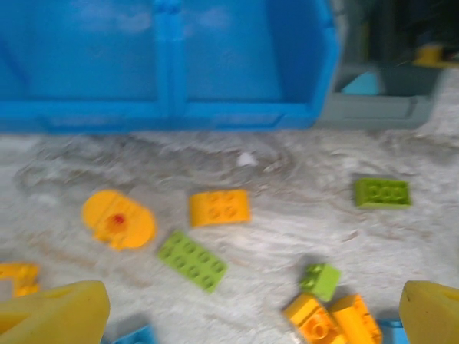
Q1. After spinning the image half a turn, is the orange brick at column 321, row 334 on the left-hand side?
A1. yes

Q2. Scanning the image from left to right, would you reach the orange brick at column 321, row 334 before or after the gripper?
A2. after

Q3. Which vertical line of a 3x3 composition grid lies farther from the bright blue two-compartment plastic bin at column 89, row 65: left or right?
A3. right

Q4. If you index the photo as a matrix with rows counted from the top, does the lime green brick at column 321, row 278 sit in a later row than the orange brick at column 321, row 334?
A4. no

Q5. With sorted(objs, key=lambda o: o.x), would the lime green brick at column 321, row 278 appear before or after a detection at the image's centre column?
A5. after

